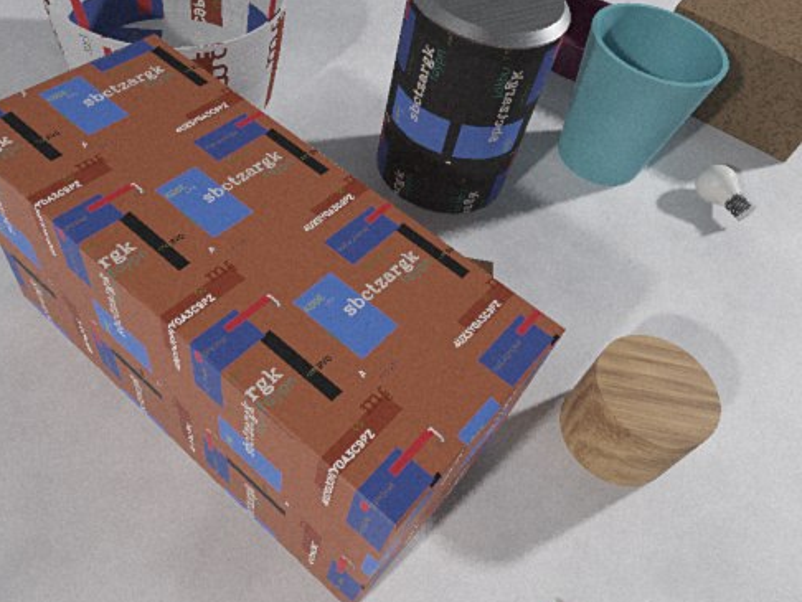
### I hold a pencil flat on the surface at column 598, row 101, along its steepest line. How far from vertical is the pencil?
8°.

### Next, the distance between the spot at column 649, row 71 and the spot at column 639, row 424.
0.238 m.

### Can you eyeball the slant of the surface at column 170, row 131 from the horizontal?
0°.

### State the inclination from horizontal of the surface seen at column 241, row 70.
85°.

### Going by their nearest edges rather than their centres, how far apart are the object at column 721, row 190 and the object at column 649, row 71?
0.030 m.

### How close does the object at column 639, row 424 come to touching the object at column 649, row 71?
0.132 m.

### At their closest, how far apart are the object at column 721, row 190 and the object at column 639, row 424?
0.144 m.

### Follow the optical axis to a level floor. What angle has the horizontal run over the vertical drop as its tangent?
38°.

